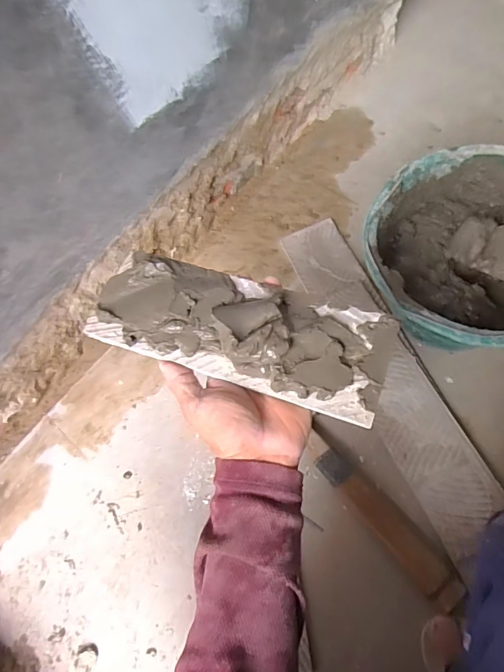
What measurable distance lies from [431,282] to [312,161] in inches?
14.88

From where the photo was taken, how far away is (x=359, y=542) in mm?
552

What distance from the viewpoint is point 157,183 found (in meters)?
0.599

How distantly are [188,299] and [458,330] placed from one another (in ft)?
0.962

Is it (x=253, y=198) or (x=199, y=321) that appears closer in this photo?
(x=199, y=321)

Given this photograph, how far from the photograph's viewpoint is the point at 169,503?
0.616 metres

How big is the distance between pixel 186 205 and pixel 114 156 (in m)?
0.200

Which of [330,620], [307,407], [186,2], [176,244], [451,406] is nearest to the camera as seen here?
[307,407]

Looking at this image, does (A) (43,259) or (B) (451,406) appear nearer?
(A) (43,259)

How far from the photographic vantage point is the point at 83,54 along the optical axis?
41.7cm

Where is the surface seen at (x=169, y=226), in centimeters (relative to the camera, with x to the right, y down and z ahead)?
(-13.3, -17.8, 70.7)

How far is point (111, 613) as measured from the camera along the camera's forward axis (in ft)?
1.842

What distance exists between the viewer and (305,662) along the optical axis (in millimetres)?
510

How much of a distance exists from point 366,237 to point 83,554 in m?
0.564

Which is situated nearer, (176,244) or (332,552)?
(332,552)

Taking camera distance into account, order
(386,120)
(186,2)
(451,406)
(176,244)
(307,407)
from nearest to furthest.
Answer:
(307,407) → (186,2) → (451,406) → (176,244) → (386,120)

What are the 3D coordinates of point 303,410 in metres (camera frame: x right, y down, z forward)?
(0.040, 0.058, 0.337)

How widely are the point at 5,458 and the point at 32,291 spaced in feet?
0.976

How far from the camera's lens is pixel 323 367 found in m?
0.334

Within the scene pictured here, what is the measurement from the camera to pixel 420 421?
0.582m

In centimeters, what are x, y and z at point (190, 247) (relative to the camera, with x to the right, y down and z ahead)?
(-10.8, -15.4, 76.1)

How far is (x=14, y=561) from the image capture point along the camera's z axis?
59.9 cm

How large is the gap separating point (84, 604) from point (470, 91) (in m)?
1.046
